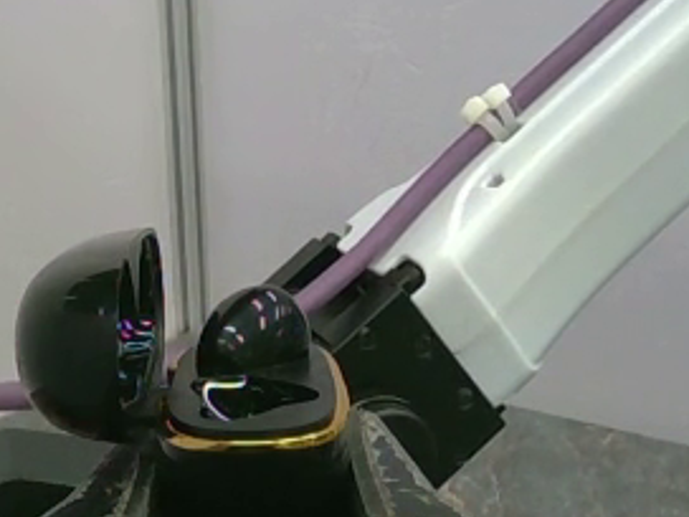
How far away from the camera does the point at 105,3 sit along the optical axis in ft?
3.147

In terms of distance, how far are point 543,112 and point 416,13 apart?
634mm

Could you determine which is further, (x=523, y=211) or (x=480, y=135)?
(x=480, y=135)

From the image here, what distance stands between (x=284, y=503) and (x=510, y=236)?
17.7 cm

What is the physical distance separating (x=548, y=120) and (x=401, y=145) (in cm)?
65.3

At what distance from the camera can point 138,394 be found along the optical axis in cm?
11.3

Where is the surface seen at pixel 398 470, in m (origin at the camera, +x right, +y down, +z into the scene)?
(0.007, 0.026, 0.123)

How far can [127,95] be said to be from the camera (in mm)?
1004

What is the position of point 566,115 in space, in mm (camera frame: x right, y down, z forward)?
(63, -40, 291)

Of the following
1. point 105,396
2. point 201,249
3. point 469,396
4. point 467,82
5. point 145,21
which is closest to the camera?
point 105,396

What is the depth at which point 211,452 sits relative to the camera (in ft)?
0.366

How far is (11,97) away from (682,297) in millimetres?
605

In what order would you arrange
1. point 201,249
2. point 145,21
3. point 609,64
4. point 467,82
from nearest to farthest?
point 609,64, point 467,82, point 145,21, point 201,249

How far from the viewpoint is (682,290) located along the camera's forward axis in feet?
2.758

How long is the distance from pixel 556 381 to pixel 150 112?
1.603 ft

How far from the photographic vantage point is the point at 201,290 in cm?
111.8

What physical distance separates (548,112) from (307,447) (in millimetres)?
204

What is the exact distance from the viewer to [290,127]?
3.299 feet

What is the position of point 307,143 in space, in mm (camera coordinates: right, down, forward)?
(-38, -114, 998)

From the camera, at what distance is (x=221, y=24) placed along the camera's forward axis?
1.020m

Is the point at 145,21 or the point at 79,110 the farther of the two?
the point at 145,21

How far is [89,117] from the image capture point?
96.2 cm

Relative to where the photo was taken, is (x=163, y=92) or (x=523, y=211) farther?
(x=163, y=92)
